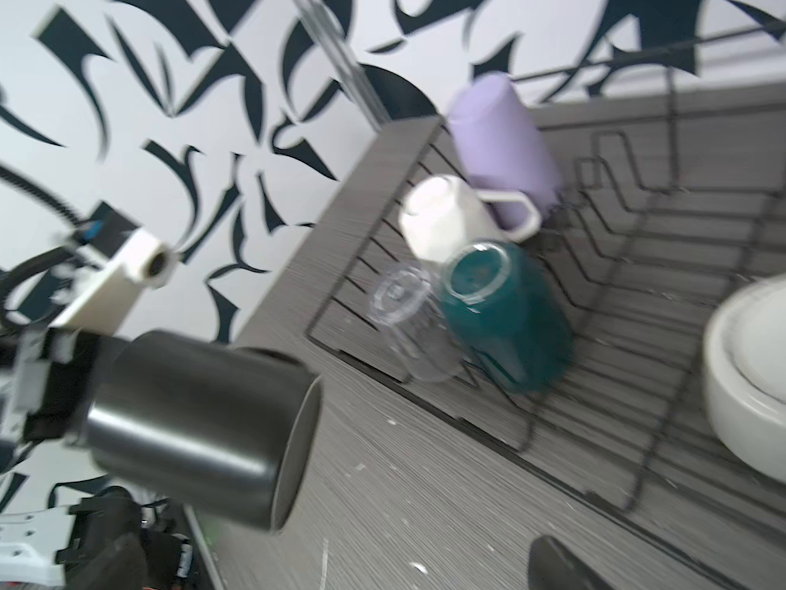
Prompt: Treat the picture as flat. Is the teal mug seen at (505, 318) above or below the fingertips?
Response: above

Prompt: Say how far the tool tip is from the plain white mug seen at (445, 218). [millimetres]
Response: about 302 mm

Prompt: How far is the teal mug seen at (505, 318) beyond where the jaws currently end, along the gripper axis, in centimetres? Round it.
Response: about 19 cm

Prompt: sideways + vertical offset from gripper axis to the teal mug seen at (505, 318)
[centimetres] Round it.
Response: 11 cm right, 3 cm down

